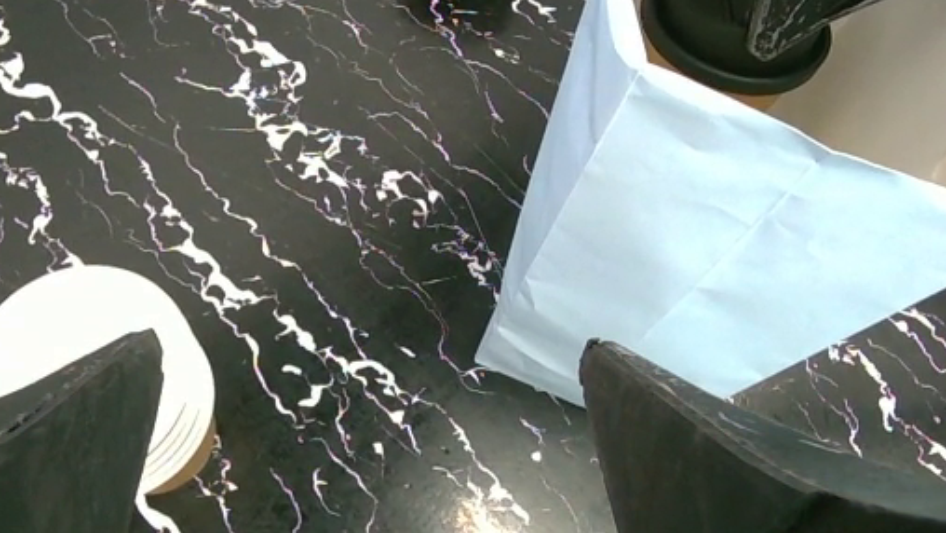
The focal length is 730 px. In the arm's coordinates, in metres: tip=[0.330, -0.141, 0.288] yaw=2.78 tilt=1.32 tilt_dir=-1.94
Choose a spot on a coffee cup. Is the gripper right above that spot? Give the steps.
Coffee cup: pixel (717, 19)
Going straight down, the gripper lands at: (359, 519)
Offset right in the picture ≈ 0.157 m
Offset up in the picture ≈ 0.197 m
Picture right, in the arm's axes = (cos(yaw), sin(yaw)) = (cos(2.78), sin(2.78)) = (-0.935, 0.354)
Picture up, in the arm's axes = (-sin(yaw), cos(yaw)) = (-0.354, -0.935)
Move = offset right · picture right + offset up · picture up = 0.157 · (-0.935, 0.354) + 0.197 · (-0.354, -0.935) = (-0.217, -0.129) m
Goal = tip + move = (0.330, -0.141) + (-0.217, -0.129) = (0.113, -0.270) m
Distance to move = √((-0.217)² + (-0.129)²) = 0.252 m
Lined up (within 0.02 m)? 0.252 ≥ 0.02, so no
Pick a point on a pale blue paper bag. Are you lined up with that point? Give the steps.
Pale blue paper bag: pixel (680, 239)
Going straight down, the gripper lands at: (359, 519)
Offset right in the picture ≈ 0.103 m
Offset up in the picture ≈ 0.066 m
Picture right, in the arm's axes = (cos(yaw), sin(yaw)) = (cos(2.78), sin(2.78)) = (-0.935, 0.354)
Picture up, in the arm's axes = (-sin(yaw), cos(yaw)) = (-0.354, -0.935)
Move = offset right · picture right + offset up · picture up = 0.103 · (-0.935, 0.354) + 0.066 · (-0.354, -0.935) = (-0.120, -0.025) m
Goal = tip + move = (0.330, -0.141) + (-0.120, -0.025) = (0.210, -0.166) m
Distance to move = √((-0.120)² + (-0.025)²) = 0.123 m
Lined up (within 0.02 m)? 0.123 ≥ 0.02, so no
